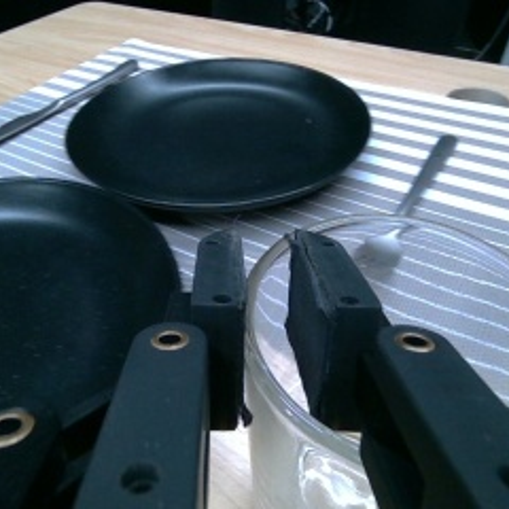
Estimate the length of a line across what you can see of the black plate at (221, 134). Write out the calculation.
Physical span: about 20.4 cm
Edge pixels: (66, 135), (367, 135)
Apparent span = 367 - 66 = 301 px
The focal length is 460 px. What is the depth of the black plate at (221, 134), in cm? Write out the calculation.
Depth = focal length * physical span / apparent span = 460 * 20.4 / 301 = 31.2 cm
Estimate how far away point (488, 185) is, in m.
0.295
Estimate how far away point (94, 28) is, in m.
0.570
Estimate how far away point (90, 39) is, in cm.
54.0
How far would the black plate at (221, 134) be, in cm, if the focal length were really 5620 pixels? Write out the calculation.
Depth = focal length * physical span / apparent span = 5620 * 20.4 / 301 = 380.9 cm
